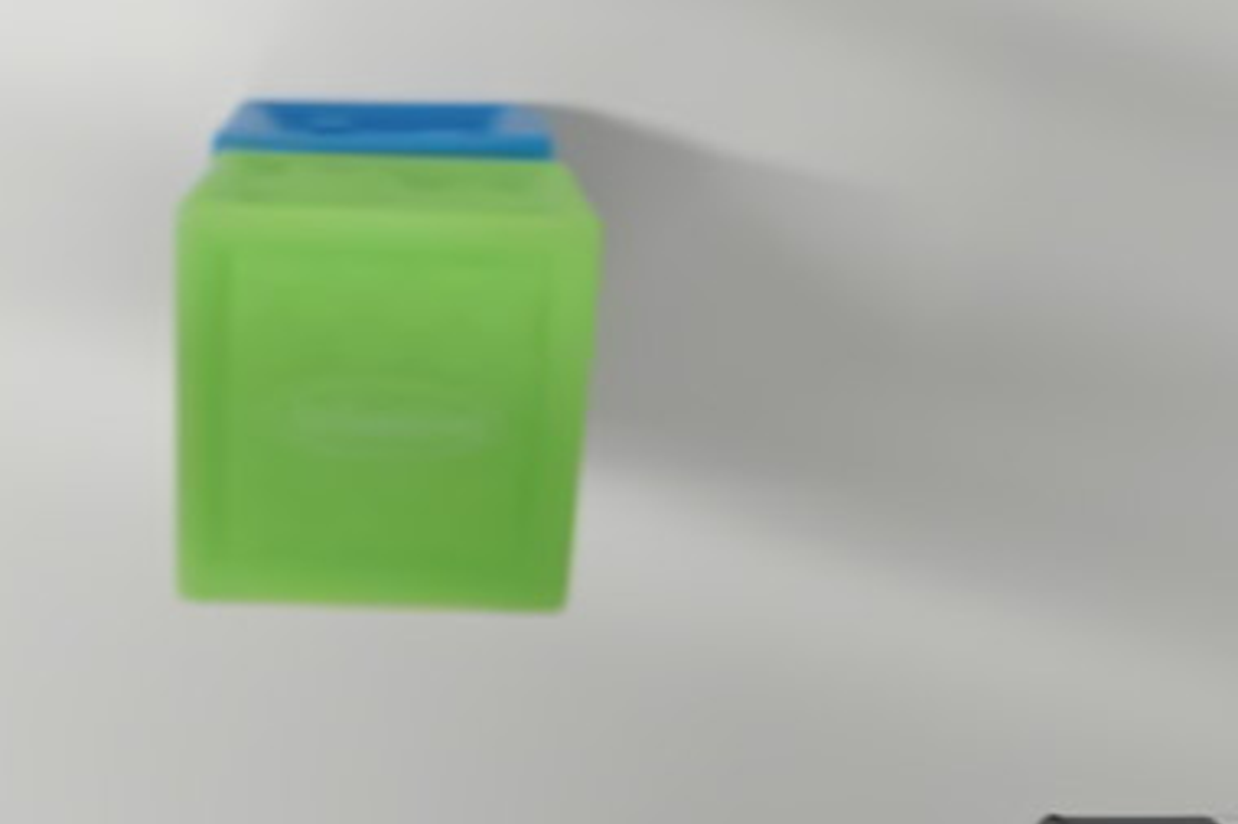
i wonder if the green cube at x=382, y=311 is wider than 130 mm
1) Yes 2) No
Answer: 2
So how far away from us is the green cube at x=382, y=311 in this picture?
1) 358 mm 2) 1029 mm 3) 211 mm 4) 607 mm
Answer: 3
